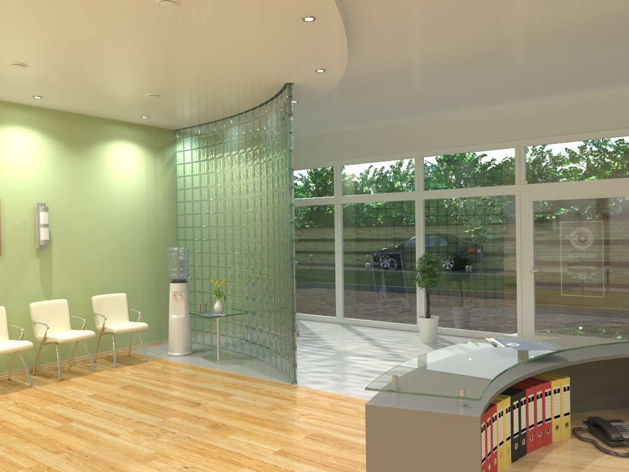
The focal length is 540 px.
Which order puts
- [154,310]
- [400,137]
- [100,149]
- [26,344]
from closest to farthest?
[26,344] < [100,149] < [154,310] < [400,137]

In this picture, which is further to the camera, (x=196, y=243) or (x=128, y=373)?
(x=196, y=243)

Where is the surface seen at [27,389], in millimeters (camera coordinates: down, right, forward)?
(1703, -3177, 6027)

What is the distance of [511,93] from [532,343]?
5.48 meters

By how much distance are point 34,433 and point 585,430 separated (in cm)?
432

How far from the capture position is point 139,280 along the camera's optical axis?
8.14 m

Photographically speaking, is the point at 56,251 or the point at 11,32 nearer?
the point at 11,32

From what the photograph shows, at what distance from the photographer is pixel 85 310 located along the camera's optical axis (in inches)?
293

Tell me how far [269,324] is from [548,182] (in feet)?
14.6

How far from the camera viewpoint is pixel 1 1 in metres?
3.83

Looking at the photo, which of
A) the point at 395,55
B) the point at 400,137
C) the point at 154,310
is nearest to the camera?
the point at 395,55

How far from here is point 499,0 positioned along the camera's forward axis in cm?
432

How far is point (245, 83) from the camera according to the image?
19.8 ft

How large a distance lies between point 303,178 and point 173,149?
277cm

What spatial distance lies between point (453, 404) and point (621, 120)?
666 cm

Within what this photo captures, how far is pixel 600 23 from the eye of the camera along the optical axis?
15.9 ft

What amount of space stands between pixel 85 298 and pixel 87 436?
3206 millimetres

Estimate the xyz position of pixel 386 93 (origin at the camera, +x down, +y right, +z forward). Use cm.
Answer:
(-187, 95, 715)

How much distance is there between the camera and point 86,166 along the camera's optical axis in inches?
294

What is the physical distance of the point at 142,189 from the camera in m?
8.19

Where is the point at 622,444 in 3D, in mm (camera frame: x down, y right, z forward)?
(913, 1352, 2391)

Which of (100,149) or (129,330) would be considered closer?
(129,330)

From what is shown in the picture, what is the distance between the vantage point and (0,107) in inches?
259
